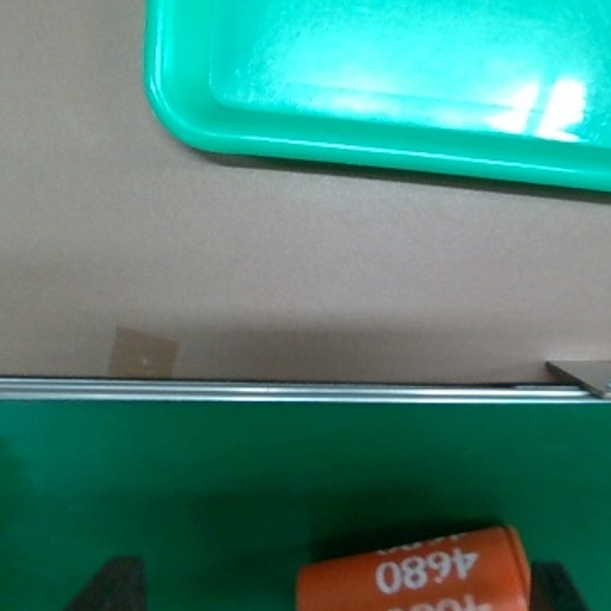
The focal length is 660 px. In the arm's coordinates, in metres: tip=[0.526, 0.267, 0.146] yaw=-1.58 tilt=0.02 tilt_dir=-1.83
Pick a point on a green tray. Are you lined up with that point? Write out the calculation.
Green tray: pixel (576, 58)
Going straight down, the gripper lands at: (351, 473)
Gap right in the picture ≈ 0.102 m
Gap up in the picture ≈ 0.167 m
Picture right, in the arm's axes = (cos(yaw), sin(yaw)) = (cos(-1.58), sin(-1.58)) = (-0.009, -1.000)
Picture up, in the arm's axes = (-sin(yaw), cos(yaw)) = (1.000, -0.009)
Move = gap right × picture right + gap up × picture up = 0.102 × (-0.009, -1.000) + 0.167 × (1.000, -0.009) = (0.166, -0.104) m
New position = tip + move = (0.526, 0.267) + (0.166, -0.104) = (0.692, 0.163) m
Distance to move = √(0.166² + (-0.104)²) = 0.196 m
Lined up (within 0.02 m)? 0.196 ≥ 0.02, so no
